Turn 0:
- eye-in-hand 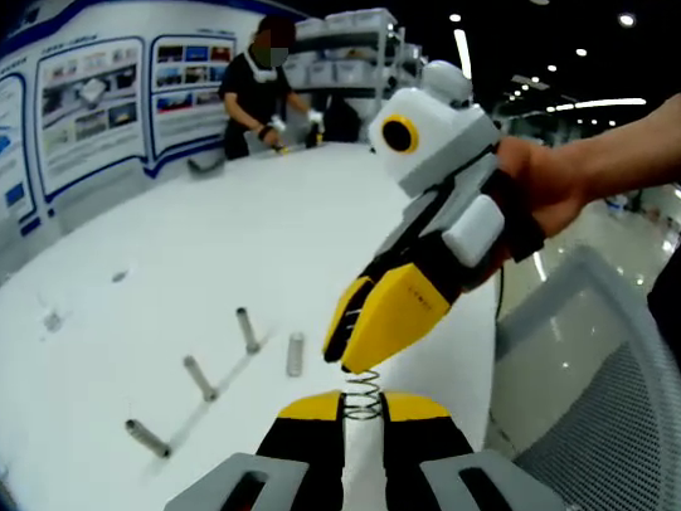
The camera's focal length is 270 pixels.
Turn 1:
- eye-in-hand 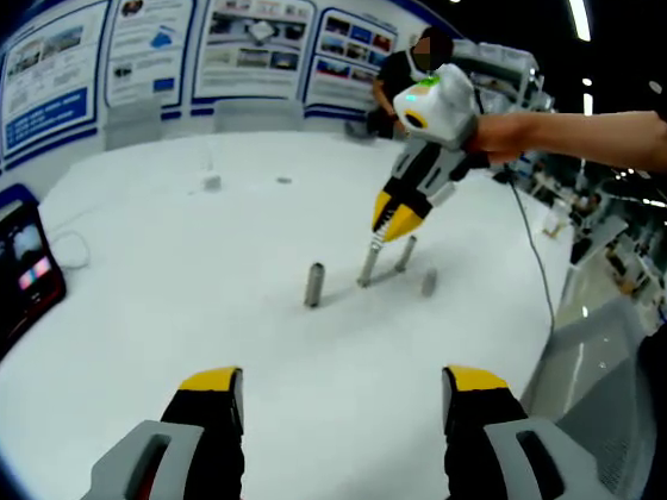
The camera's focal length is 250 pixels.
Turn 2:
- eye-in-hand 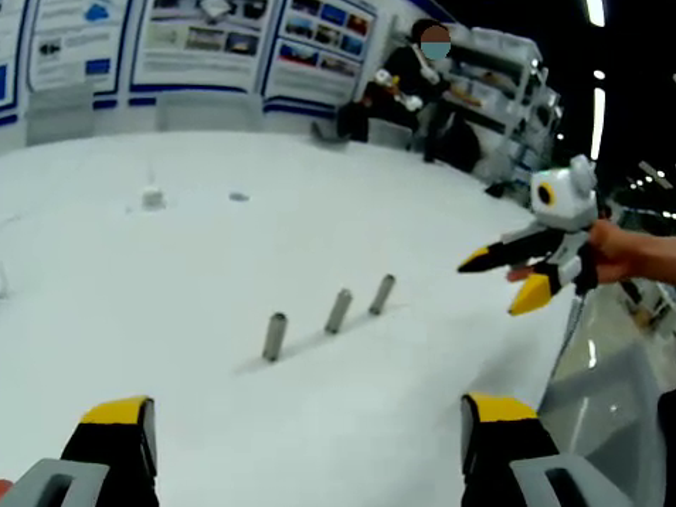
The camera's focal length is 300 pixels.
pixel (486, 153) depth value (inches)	87
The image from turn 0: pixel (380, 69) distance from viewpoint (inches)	69
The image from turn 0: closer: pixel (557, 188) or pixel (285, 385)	pixel (557, 188)
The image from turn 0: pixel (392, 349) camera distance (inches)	4
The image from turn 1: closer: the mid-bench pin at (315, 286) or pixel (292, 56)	mid-bench pin at (315, 286)
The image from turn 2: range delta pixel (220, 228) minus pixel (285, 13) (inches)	-51
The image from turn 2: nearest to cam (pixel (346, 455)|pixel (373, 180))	pixel (346, 455)
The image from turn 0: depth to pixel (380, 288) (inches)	4
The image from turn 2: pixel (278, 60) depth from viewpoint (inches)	77
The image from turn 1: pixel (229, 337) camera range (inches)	9
